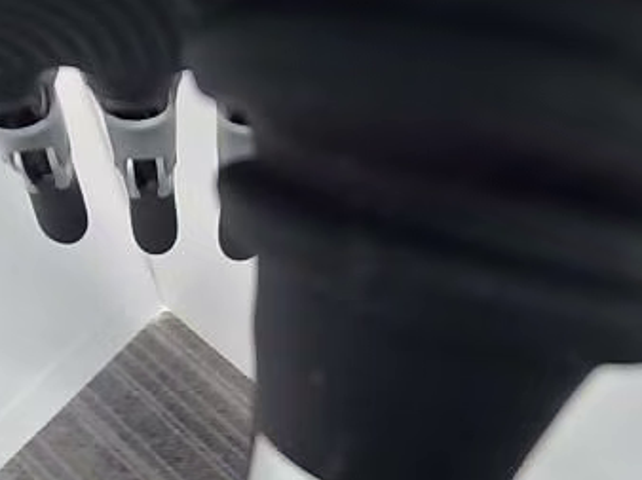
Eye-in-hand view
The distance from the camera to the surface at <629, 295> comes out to 6.3 cm.
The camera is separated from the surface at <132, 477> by 60.2 cm.
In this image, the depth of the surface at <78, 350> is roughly 58.7 cm.
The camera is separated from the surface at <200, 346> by 68.2 cm.
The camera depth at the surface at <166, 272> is 60.5 cm.
